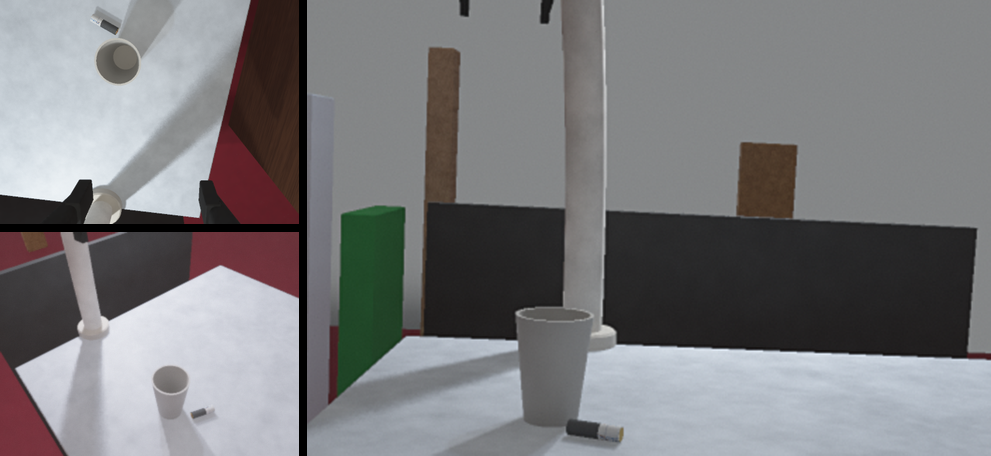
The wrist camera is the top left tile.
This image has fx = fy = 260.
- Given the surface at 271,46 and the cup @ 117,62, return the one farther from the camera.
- the surface at 271,46
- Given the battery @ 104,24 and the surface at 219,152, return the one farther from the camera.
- the surface at 219,152
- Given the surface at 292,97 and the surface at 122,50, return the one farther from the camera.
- the surface at 292,97
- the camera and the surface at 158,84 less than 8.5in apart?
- no
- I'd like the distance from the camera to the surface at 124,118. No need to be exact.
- 22in
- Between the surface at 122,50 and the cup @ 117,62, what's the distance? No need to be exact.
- 1in
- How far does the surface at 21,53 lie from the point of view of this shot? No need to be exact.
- 20in
